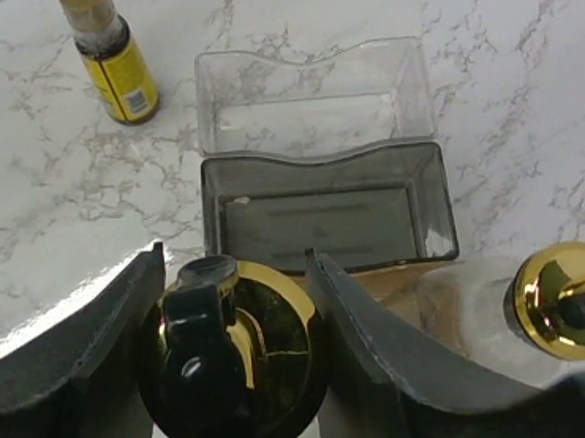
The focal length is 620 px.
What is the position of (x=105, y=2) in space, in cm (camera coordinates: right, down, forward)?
(-10.9, -12.7, 34.7)

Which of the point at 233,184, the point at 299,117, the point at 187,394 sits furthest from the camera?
the point at 299,117

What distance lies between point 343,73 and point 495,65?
123mm

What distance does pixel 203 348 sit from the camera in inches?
3.93

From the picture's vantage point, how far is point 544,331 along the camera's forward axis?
18.9 centimetres

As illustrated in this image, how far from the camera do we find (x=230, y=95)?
19.43 inches

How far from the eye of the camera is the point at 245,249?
18.13 inches

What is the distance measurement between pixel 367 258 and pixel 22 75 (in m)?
0.32

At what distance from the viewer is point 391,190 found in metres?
0.47

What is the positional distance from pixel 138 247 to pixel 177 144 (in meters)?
0.09

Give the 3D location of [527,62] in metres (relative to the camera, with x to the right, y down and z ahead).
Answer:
(0.190, -0.127, 0.510)

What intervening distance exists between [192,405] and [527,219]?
0.42m

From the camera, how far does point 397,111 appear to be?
492 millimetres

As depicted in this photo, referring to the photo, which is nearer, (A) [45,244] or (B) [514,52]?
(A) [45,244]

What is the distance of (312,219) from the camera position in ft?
1.53

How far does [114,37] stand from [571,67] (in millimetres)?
362

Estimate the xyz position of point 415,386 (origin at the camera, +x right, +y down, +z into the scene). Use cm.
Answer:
(1.4, 1.9, 7.4)

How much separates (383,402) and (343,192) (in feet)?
1.33

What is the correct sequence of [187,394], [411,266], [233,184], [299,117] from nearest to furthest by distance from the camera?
[187,394] < [411,266] < [233,184] < [299,117]

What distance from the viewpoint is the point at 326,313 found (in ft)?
0.38

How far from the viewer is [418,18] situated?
1.699 feet

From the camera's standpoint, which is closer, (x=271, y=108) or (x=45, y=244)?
(x=45, y=244)

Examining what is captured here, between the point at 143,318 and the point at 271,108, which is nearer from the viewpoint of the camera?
the point at 143,318
